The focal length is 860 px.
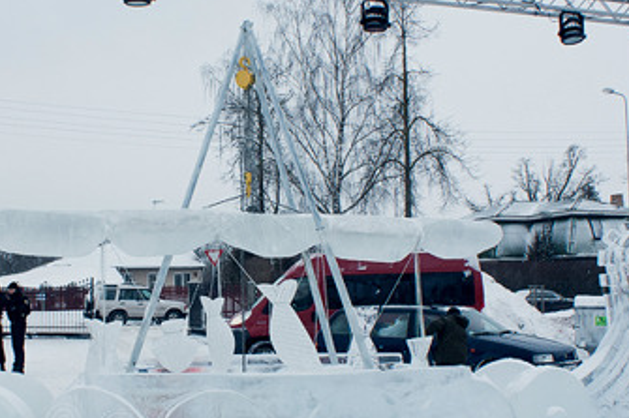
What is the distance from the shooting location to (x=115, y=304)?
29.1 metres

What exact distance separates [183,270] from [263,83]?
36072 mm

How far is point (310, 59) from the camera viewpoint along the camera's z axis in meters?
25.2

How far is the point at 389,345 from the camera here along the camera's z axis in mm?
13679

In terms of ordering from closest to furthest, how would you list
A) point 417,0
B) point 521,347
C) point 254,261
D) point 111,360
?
point 111,360
point 417,0
point 521,347
point 254,261

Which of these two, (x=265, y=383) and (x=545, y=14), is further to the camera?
(x=545, y=14)

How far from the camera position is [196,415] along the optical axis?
6486mm

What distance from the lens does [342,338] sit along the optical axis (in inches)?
564

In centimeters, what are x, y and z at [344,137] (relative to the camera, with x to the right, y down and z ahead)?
(84, -207, 2527)

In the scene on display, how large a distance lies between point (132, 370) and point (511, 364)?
3534 millimetres

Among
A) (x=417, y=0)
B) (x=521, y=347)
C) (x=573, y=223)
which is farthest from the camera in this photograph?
(x=573, y=223)

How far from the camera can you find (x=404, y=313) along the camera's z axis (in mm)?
13861

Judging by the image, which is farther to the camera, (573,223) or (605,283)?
(573,223)

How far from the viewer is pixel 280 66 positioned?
25368 millimetres

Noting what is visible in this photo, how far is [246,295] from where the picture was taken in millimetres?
27898

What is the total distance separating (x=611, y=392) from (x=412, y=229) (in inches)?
95.4

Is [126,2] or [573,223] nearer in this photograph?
[126,2]

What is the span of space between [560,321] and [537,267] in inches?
511

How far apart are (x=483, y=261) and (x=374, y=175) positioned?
681 inches

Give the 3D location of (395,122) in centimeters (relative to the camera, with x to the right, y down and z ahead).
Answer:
(229, -250, 2540)

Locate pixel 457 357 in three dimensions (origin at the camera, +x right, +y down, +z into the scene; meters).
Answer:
(1.71, 1.81, 10.72)

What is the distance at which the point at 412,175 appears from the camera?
26.3m

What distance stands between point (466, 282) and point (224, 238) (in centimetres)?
1170
